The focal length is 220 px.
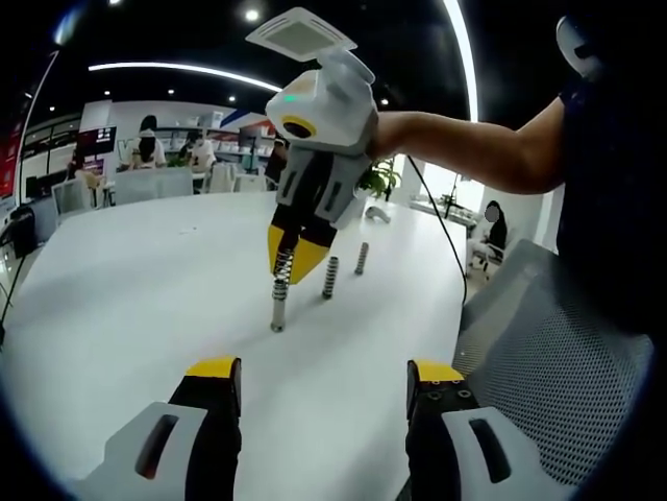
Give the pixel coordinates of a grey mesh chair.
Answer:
(542, 344)

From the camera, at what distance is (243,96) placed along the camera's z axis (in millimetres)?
3648

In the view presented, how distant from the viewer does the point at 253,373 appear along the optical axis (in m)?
0.169

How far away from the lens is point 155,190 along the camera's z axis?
847 mm

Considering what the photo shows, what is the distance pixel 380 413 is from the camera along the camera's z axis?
0.485 feet

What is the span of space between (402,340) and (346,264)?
8.46 inches

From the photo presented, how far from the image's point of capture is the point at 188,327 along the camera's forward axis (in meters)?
0.196

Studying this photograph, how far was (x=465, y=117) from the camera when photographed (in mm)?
3209

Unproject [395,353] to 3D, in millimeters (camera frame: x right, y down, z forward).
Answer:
(73, 107, 222)

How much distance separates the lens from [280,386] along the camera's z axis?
16.2 cm

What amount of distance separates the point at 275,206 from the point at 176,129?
4.477 meters

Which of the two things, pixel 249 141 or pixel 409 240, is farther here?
pixel 249 141

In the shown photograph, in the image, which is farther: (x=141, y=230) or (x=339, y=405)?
(x=141, y=230)

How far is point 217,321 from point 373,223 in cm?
74.8

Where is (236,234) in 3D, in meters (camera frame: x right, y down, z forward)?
(-0.227, -0.056, 0.496)

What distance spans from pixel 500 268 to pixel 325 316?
12.36 inches

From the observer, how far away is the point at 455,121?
19.8cm

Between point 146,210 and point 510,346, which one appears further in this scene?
point 146,210
